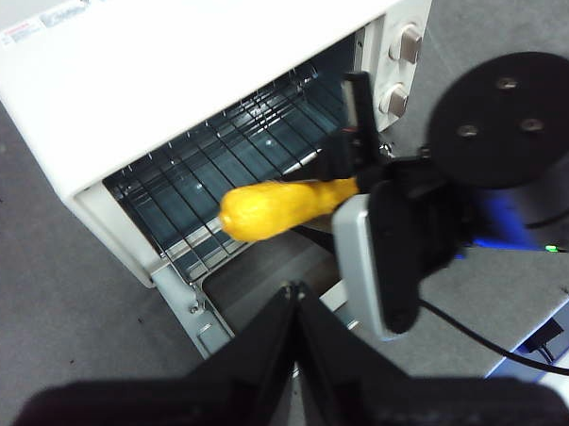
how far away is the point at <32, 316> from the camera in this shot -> Roughly 46.1 centimeters
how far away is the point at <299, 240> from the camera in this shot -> Roughly 48.2 centimeters
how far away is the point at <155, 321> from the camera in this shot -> Roughly 44.9 centimeters
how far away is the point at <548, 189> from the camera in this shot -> Roughly 16.0 centimeters
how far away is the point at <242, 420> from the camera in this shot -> Roughly 6.4 centimeters
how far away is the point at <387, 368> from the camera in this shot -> Roughly 8.0 centimeters
